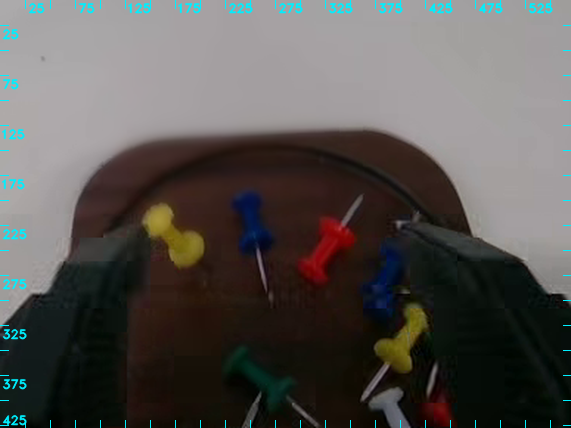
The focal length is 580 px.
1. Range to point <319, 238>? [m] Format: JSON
{"estimate_m": 0.154}
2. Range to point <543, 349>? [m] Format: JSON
{"estimate_m": 0.071}
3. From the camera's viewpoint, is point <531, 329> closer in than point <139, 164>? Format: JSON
{"estimate": true}
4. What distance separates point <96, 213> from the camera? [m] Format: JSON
{"estimate_m": 0.146}
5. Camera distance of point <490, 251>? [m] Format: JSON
{"estimate_m": 0.089}
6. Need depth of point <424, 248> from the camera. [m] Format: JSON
{"estimate_m": 0.099}
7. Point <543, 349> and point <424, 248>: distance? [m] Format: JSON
{"estimate_m": 0.030}
